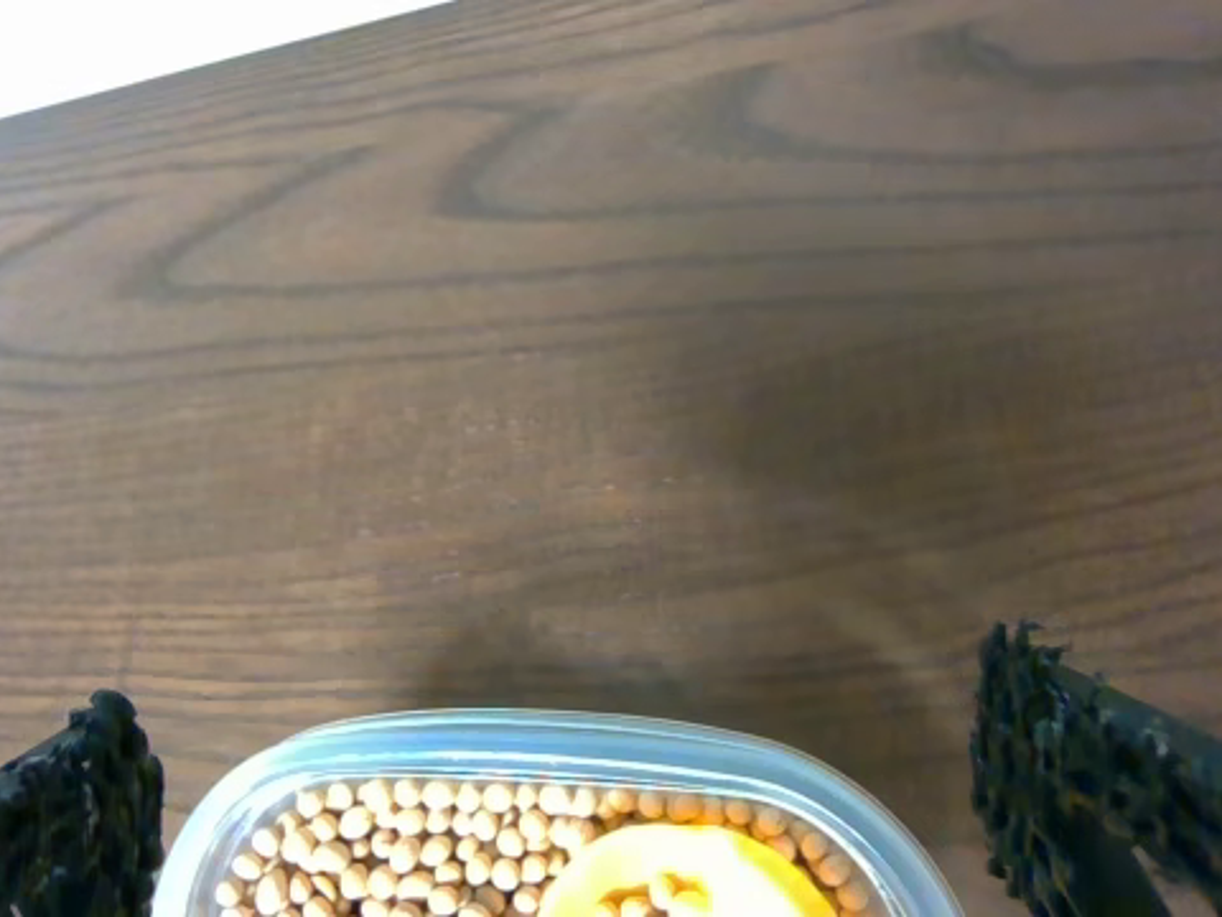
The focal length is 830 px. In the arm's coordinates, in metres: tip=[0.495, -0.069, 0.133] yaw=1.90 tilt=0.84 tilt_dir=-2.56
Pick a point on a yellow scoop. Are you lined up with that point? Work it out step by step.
Yellow scoop: pixel (734, 874)
Going straight down, the gripper lands at: (631, 769)
Gap right in the image: about 0.018 m
Gap up in the image: about -0.019 m
Image right, in the arm's axes = (cos(yaw), sin(yaw)) = (cos(1.90), sin(1.90)) = (-0.323, 0.946)
Image up, in the arm's axes = (-sin(yaw), cos(yaw)) = (-0.946, -0.323)
Move = gap right * image right + gap up * image up = 0.018 * (-0.323, 0.946) + (-0.019) * (-0.946, -0.323) = (0.012, 0.023) m
Goal = tip + move = (0.495, -0.069) + (0.012, 0.023) = (0.507, -0.046) m
Distance to move = sqrt(0.012^2 + 0.023^2) = 0.026 m
Lined up (within 0.02 m)? 0.026 >= 0.02, so no
